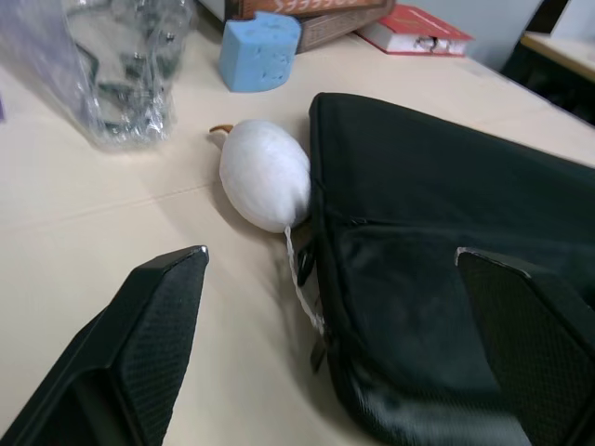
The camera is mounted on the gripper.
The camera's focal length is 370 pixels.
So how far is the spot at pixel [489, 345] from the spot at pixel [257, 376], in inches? 4.3
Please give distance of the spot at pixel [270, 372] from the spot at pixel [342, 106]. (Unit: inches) 9.2
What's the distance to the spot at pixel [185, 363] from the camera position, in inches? 3.2
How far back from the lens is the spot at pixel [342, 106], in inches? 12.6
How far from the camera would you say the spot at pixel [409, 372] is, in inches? 5.7
